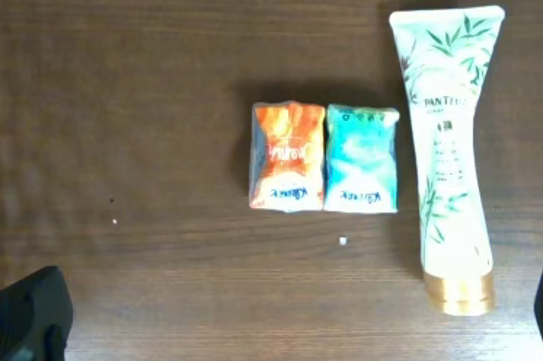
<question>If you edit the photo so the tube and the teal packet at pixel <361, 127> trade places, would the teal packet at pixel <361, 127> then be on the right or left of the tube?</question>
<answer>Right.</answer>
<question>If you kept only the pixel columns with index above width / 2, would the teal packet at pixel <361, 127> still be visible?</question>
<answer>Yes.</answer>
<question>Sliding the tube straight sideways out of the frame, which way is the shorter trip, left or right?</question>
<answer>Right.</answer>
